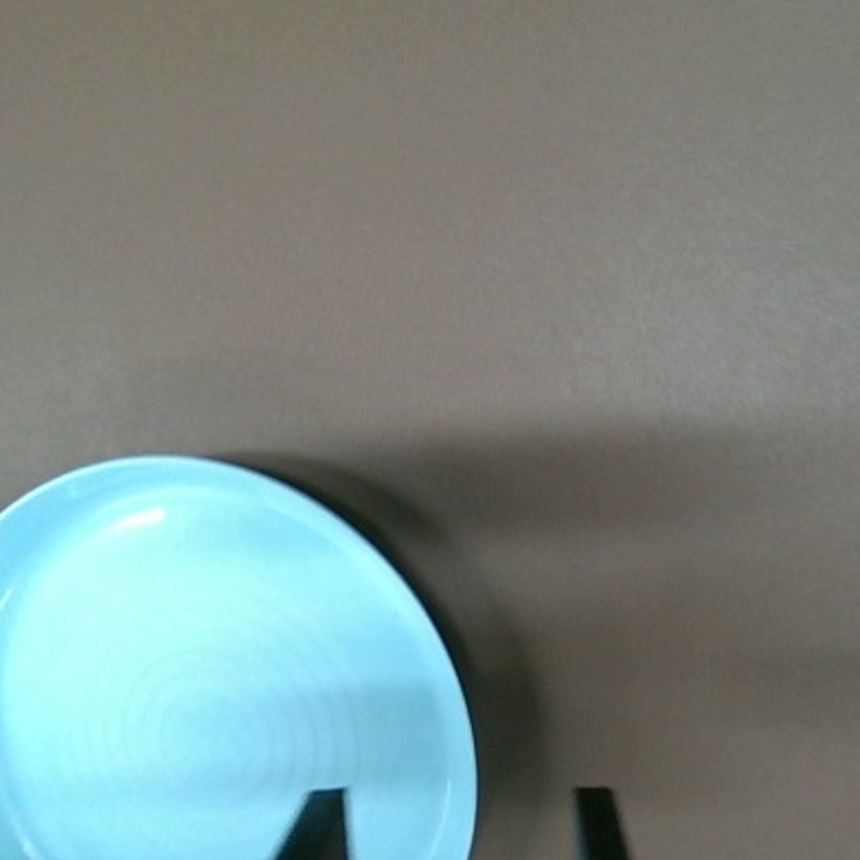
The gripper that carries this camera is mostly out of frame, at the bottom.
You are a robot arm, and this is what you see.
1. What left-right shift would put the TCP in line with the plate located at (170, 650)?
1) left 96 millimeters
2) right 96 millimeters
1
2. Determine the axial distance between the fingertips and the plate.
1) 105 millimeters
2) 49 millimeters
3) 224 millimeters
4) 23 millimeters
1
